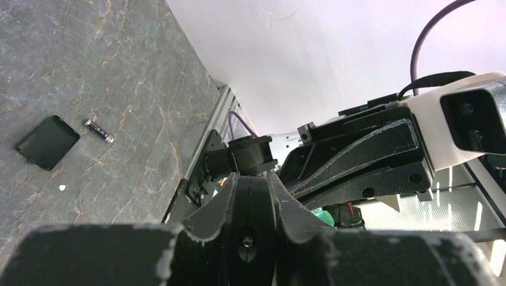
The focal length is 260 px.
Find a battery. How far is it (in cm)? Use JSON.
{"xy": [99, 131], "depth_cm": 34.2}
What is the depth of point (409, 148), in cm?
17.6
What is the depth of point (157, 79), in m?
0.49
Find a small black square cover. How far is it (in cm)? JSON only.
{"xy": [53, 137], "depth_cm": 29.1}
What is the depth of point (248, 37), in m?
0.68
